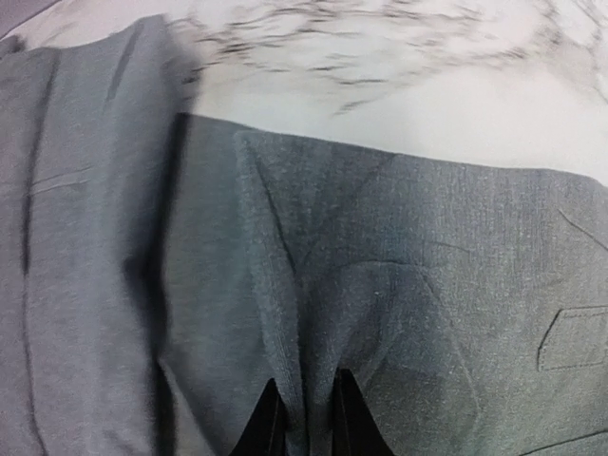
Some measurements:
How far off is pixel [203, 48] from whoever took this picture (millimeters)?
132 mm
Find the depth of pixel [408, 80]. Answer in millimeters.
117 mm
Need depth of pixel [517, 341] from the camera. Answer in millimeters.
95 mm
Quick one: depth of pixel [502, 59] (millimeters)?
113 mm
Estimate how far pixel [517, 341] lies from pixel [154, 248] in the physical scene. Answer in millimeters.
142 mm
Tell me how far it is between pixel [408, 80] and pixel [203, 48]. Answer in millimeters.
92 mm
